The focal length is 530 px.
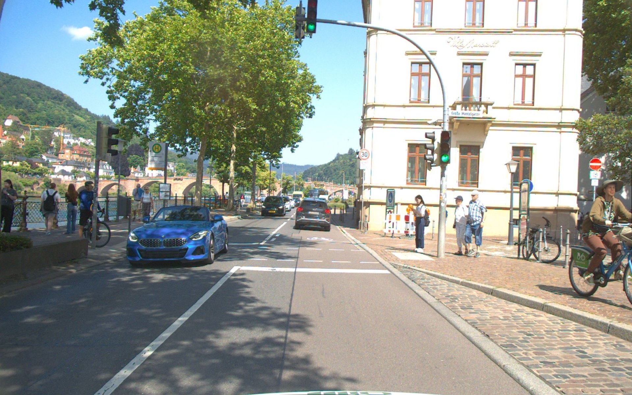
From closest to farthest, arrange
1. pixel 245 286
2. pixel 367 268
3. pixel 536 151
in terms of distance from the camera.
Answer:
pixel 245 286 < pixel 367 268 < pixel 536 151

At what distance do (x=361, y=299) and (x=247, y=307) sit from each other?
5.98ft

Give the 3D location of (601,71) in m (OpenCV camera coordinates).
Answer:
(20.22, -8.42, 38.30)

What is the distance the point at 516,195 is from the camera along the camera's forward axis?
27583 millimetres

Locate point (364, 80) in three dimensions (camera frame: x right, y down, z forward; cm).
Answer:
(270, -678, 3308)

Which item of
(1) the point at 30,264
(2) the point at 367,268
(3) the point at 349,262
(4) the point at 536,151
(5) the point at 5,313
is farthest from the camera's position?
(4) the point at 536,151

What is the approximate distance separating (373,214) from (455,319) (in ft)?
70.8

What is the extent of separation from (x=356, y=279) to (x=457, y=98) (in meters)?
20.1

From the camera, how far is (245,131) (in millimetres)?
54062

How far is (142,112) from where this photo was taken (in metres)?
33.4

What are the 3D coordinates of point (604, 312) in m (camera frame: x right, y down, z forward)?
(3.56, 1.41, 6.66)

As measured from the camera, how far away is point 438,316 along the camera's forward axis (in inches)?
280

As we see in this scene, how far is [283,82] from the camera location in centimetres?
3098

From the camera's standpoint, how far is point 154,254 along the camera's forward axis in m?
11.6

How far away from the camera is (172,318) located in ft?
22.0

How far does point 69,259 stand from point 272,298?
598 centimetres

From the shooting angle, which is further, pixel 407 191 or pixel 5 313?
pixel 407 191

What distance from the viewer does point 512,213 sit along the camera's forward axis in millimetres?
27179

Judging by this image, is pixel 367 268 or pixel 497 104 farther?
pixel 497 104

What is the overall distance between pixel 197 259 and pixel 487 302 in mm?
6546

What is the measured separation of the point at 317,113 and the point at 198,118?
7700 millimetres

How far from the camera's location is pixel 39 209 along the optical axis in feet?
62.1

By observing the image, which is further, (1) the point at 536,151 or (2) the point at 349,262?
(1) the point at 536,151
